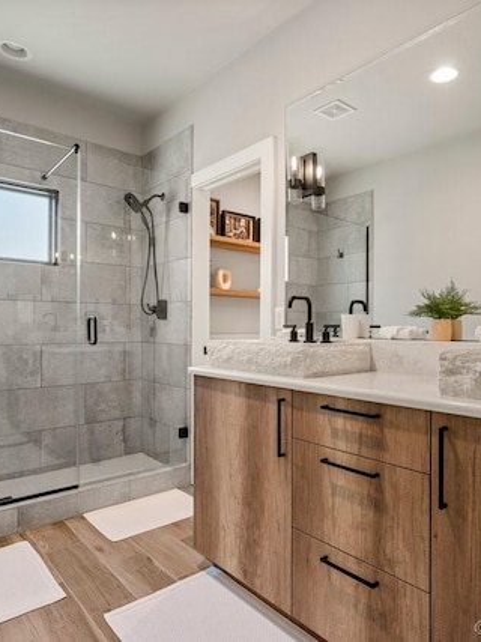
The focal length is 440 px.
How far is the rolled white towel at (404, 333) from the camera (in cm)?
183.4
